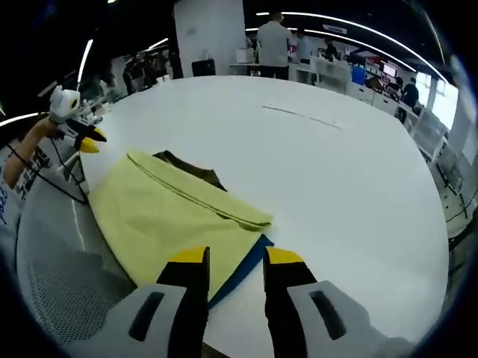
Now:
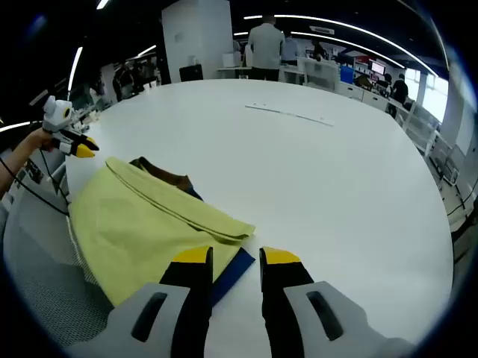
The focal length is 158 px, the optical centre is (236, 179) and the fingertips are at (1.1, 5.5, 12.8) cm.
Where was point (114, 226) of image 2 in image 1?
[140, 214]
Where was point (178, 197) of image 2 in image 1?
[205, 188]
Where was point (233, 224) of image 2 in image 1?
[256, 213]
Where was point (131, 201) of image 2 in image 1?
[157, 191]
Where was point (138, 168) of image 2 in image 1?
[162, 161]
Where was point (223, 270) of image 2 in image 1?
[246, 255]
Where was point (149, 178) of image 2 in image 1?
[175, 170]
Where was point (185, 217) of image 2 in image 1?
[213, 206]
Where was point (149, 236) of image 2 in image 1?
[176, 224]
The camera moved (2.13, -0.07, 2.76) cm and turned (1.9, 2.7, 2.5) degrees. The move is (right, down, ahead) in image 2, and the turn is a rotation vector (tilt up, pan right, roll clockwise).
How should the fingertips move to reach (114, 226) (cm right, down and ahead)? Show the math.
Match in image 1: (140, 214)
Lens distortion: too large to triangulate
Estimated depth ~ 17.4 cm
Right of the camera ~ -18.0 cm
Down from the camera ~ 6.9 cm
From the fingertips = (right, down, depth) - fingertips = (-18.0, 6.9, 17.4) - (1.1, 5.5, 12.8) = (-19.1, 1.4, 4.6) cm
Would the fingertips close on that exact spot? no
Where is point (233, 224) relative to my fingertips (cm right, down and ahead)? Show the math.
Match in image 1: (256, 213)
Lens distortion: too large to triangulate
Estimated depth ~ 17.4 cm
Right of the camera ~ -0.4 cm
Down from the camera ~ 5.2 cm
From the fingertips = (right, down, depth) - fingertips = (-0.4, 5.2, 17.4) - (1.1, 5.5, 12.8) = (-1.5, -0.3, 4.6) cm
Would the fingertips close on that exact spot? no
